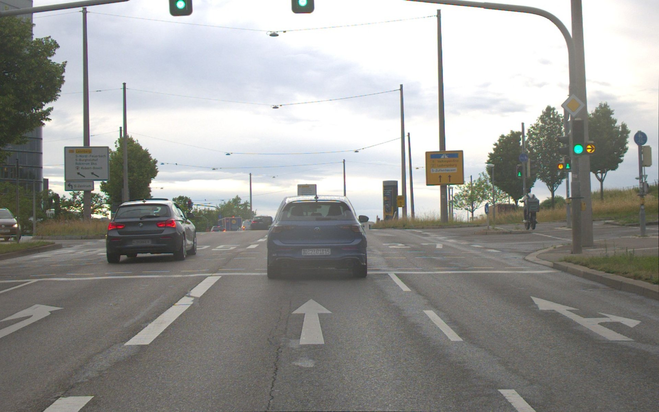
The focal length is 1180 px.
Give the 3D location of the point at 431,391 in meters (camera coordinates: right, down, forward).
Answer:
(0.80, 1.44, 9.03)

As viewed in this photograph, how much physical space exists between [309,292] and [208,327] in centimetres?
493

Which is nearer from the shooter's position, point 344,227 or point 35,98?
point 344,227

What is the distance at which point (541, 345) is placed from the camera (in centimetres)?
1171

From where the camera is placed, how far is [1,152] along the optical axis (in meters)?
34.5

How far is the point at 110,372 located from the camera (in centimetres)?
993

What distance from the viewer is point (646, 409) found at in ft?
26.9

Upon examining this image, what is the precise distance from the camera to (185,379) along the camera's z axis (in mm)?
9660

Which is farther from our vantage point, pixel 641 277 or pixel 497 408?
pixel 641 277

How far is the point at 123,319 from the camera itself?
47.5 ft

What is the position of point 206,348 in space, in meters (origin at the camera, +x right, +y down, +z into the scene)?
(-1.18, 1.42, 11.49)

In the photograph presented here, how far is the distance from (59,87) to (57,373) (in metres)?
26.1

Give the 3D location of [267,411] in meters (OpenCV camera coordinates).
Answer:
(-0.42, 1.46, 8.22)

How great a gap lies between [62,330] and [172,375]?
3866 mm

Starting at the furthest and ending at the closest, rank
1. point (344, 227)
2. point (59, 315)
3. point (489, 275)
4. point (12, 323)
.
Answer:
1. point (489, 275)
2. point (344, 227)
3. point (59, 315)
4. point (12, 323)

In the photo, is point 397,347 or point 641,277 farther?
point 641,277

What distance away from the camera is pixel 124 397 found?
28.6ft

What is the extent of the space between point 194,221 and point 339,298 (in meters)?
11.5

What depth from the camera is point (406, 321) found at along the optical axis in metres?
13.9

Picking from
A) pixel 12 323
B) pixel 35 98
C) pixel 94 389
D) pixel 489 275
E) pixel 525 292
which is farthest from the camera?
pixel 35 98

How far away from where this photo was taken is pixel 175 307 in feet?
52.2

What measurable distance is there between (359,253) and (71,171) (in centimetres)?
4458

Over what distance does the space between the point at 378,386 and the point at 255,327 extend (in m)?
4.07
